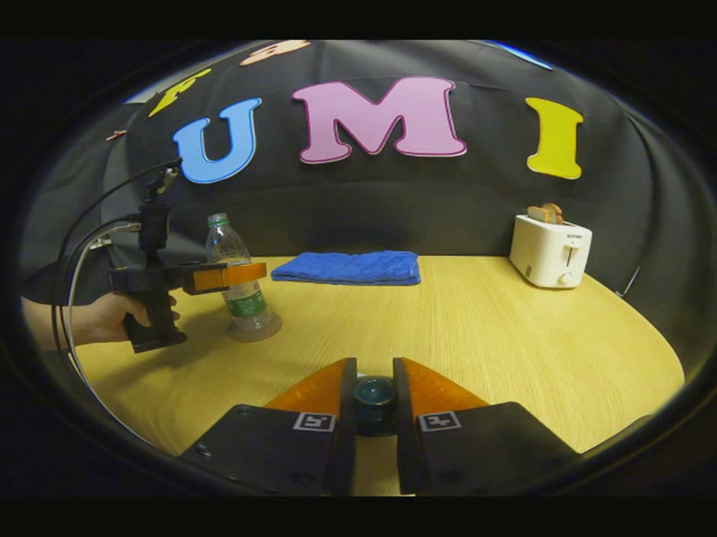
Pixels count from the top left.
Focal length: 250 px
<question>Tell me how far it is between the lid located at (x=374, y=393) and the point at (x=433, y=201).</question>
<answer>22.5 inches</answer>
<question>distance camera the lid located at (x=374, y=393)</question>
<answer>4.2 inches</answer>
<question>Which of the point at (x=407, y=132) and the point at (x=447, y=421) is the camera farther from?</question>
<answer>the point at (x=407, y=132)</answer>
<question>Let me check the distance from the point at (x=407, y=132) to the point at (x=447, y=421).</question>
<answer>23.7 inches</answer>
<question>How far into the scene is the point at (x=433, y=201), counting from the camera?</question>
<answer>22.6 inches</answer>
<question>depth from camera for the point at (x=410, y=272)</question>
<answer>21.0 inches</answer>
